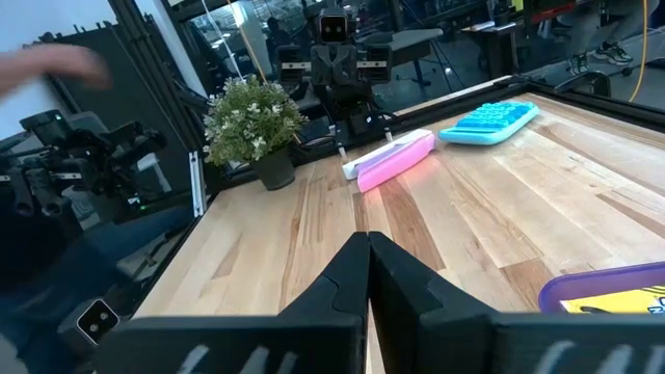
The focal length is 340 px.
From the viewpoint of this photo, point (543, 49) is 3.121 metres away.
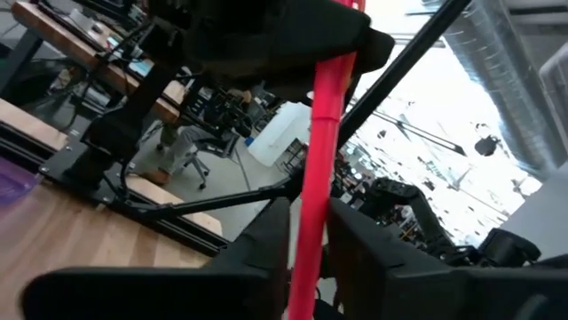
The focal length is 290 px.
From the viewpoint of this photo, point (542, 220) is 3.266 metres away.
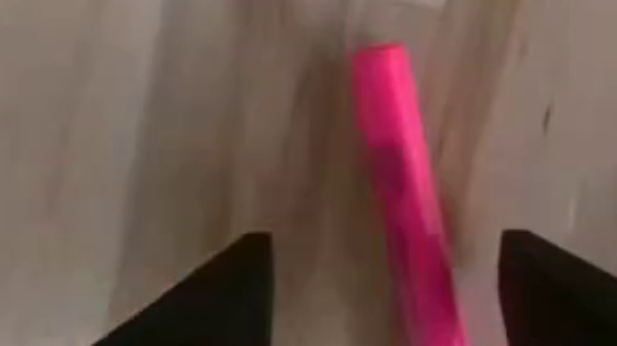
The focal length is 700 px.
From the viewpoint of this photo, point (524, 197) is 0.115 metres away.
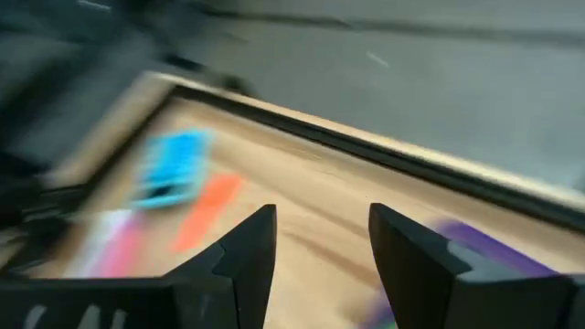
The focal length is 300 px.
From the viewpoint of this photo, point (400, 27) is 1.738 metres away.
